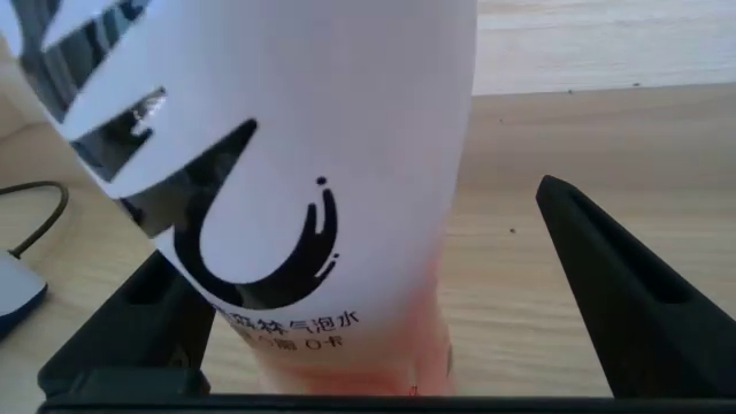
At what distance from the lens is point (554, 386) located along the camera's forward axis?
0.134 meters

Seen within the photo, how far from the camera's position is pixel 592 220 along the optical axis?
0.320 ft

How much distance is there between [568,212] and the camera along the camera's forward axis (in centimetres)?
10.1

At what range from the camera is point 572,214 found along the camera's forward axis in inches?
3.92

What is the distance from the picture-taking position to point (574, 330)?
14.7 centimetres

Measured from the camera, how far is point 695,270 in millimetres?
156

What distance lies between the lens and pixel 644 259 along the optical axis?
83 mm
